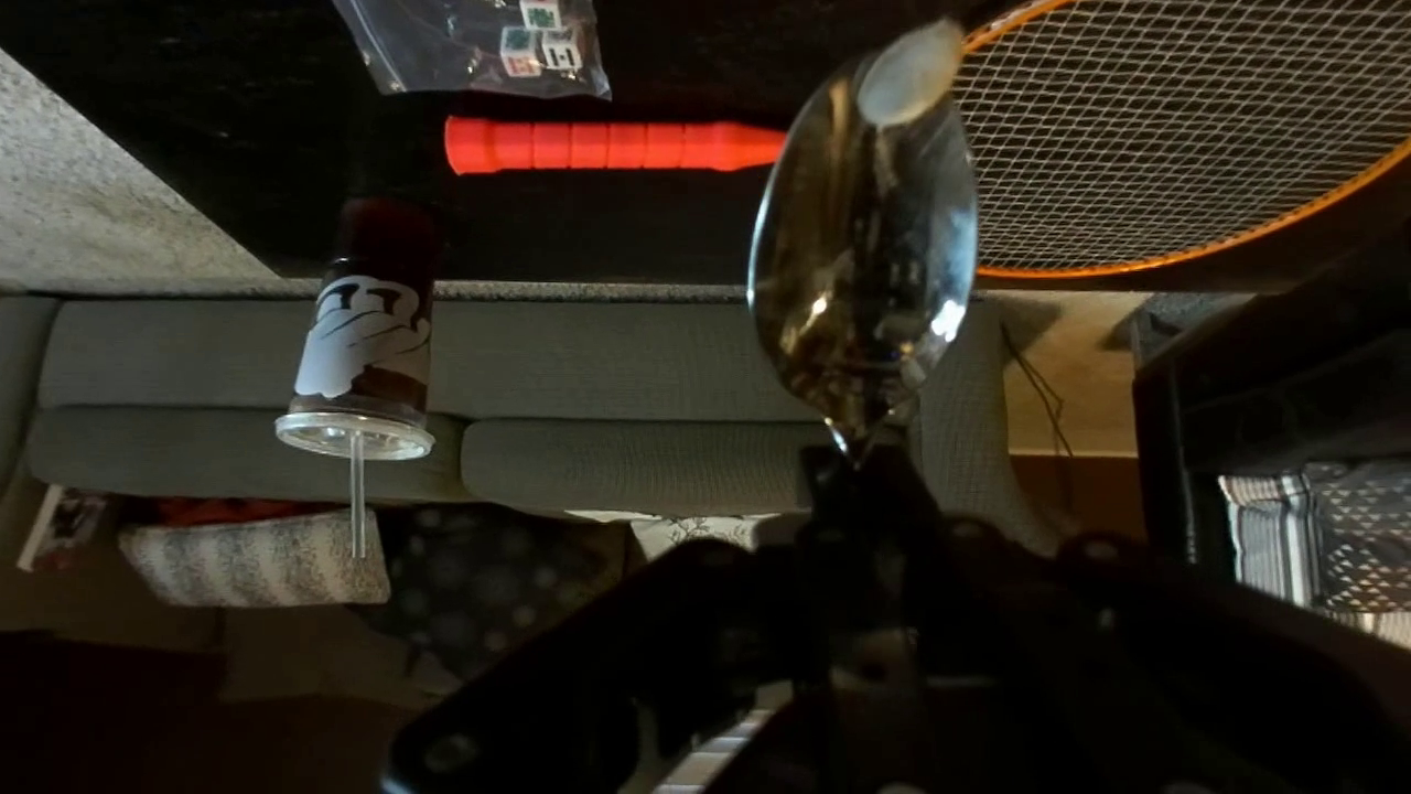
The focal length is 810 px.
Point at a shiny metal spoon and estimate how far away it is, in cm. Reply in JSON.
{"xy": [864, 227], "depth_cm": 15.0}
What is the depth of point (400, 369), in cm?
48.7
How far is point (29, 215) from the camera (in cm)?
130.6
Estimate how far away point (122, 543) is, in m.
1.745
